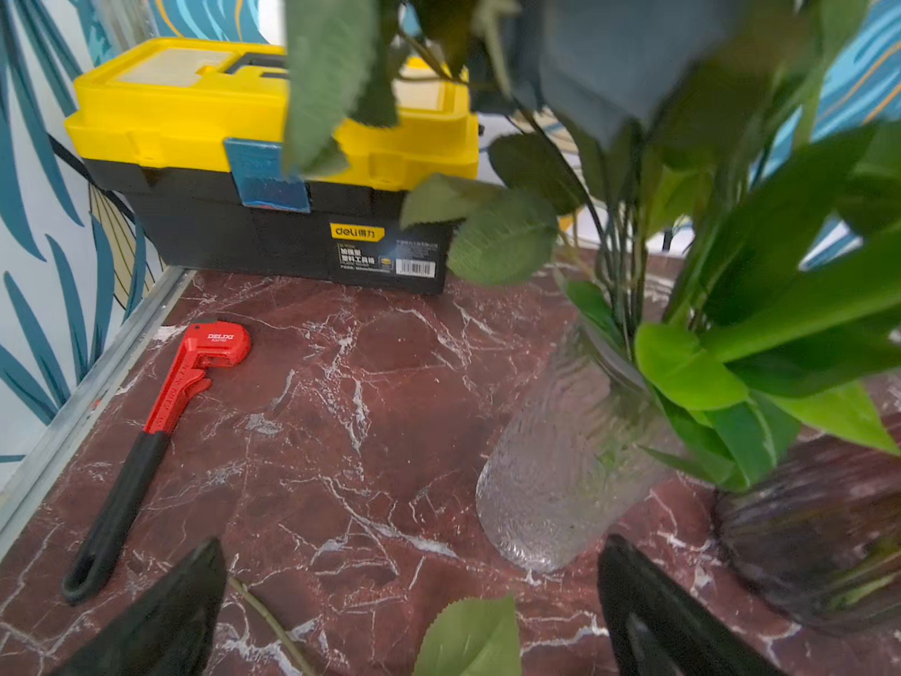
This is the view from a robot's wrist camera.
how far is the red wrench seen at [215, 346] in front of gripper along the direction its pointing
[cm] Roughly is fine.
approx. 25 cm
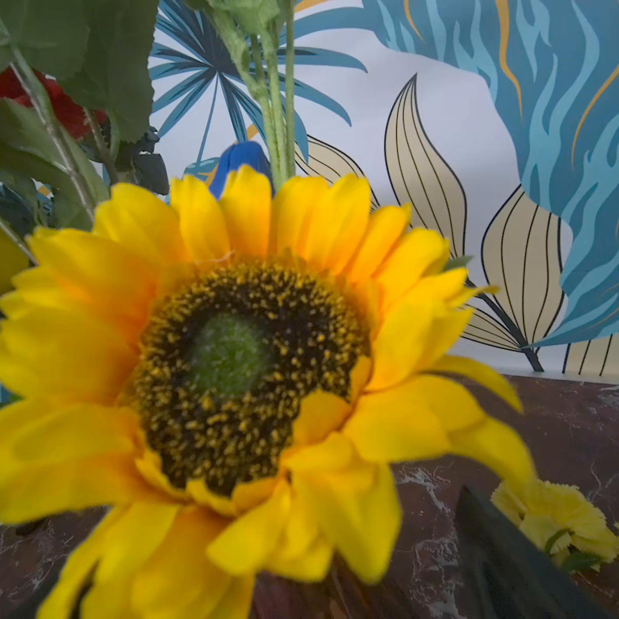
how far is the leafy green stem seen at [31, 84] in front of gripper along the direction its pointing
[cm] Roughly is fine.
approx. 10 cm
